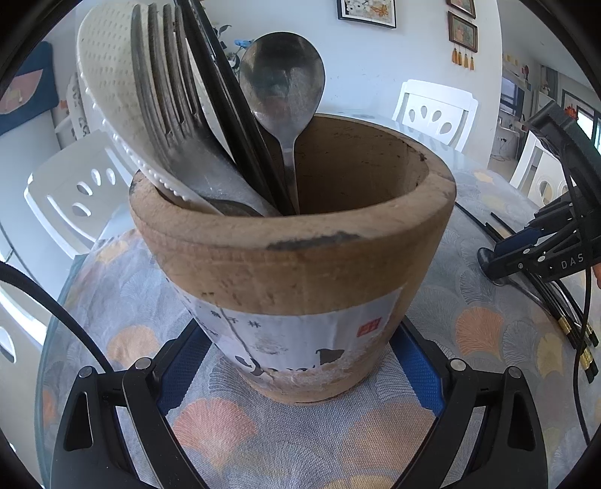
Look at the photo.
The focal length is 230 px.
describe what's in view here A wrist or handheld camera view of a gripper around a tan pot full of utensils on a patterned tablecloth, with white chairs behind and another gripper at the right.
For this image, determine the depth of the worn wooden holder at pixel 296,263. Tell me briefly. 3.1 centimeters, roughly.
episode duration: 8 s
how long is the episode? 8 s
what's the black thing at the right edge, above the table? It looks like another black gripper with DAS printed on it.
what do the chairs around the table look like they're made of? White plastic, or painted wood
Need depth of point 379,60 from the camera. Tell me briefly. Roughly 67.9 centimeters from the viewpoint.
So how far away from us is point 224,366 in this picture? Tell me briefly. Approximately 12.7 centimeters.
